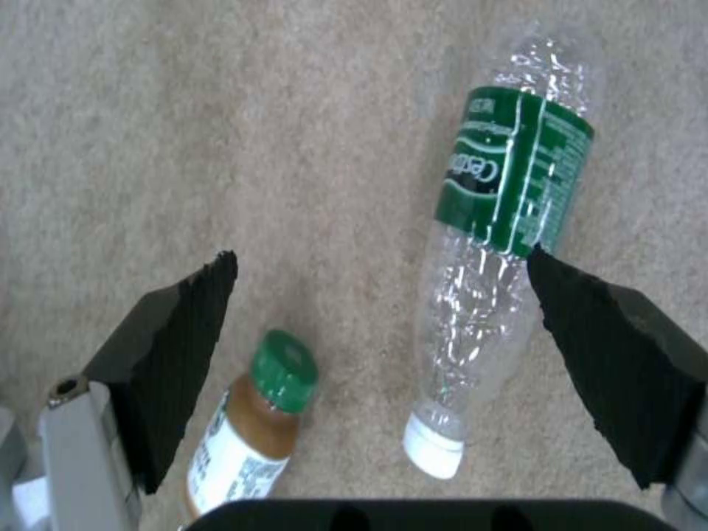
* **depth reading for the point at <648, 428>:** 0.077m
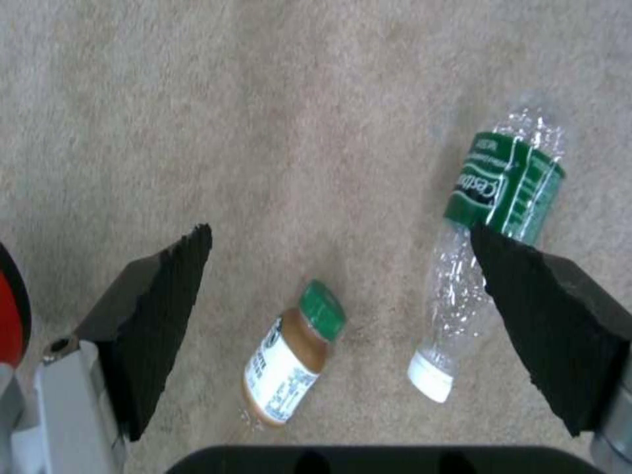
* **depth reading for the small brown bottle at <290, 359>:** 0.260m
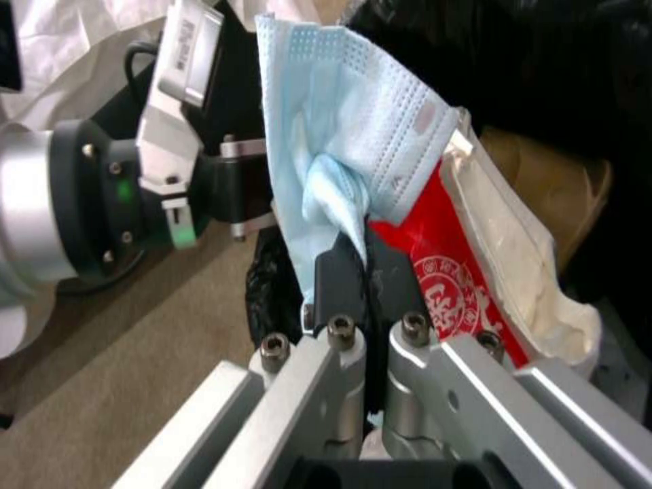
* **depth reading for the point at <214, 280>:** 0.773m
